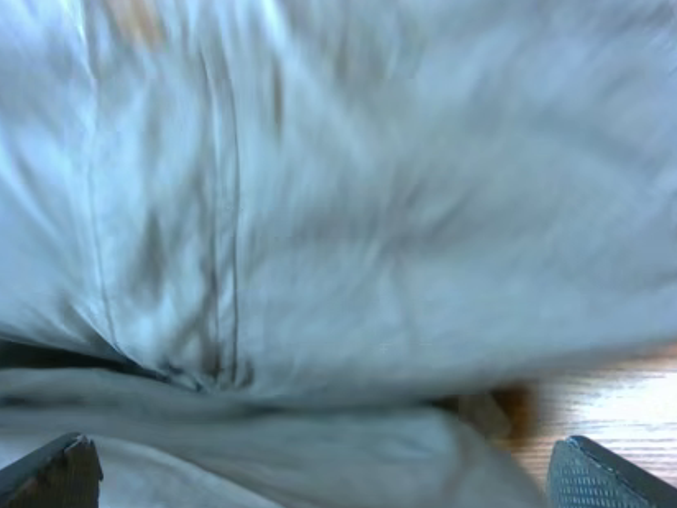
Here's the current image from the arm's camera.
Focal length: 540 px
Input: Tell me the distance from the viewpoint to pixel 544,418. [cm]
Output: 38.4 centimeters
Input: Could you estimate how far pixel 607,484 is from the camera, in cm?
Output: 7.7 centimeters
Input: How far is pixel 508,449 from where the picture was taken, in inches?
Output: 15.4 inches
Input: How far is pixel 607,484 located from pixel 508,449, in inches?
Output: 13.5 inches
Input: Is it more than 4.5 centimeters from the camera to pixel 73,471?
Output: yep
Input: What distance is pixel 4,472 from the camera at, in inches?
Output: 2.8 inches
